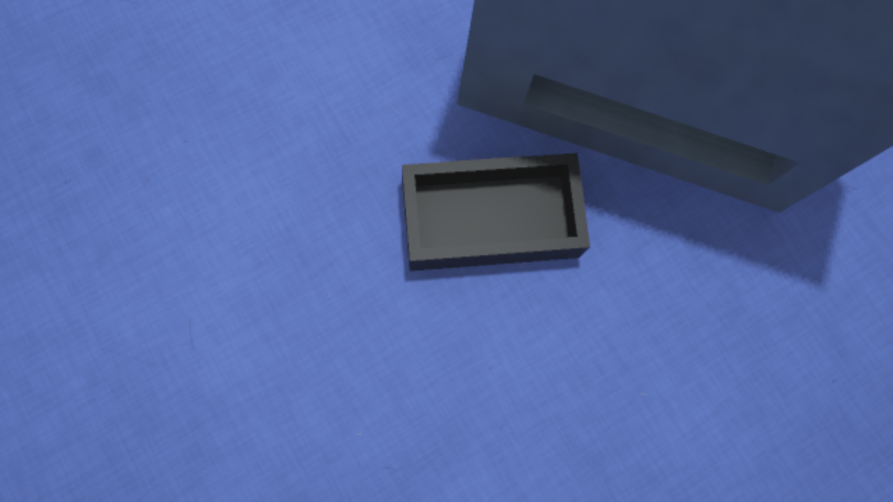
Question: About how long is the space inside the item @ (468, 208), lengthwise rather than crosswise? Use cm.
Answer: 6.4 centimetres

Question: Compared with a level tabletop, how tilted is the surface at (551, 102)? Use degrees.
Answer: 0 degrees

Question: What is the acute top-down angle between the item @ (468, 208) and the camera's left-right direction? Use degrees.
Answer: 5 degrees

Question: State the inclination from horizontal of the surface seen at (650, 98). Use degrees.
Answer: 90 degrees

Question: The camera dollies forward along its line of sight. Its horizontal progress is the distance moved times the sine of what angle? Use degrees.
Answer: 14 degrees

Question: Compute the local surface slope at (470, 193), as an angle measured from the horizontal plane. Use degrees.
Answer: 0 degrees

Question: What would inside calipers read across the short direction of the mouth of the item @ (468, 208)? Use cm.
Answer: 3.1 centimetres

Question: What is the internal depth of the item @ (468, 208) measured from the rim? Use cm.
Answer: 1.6 centimetres

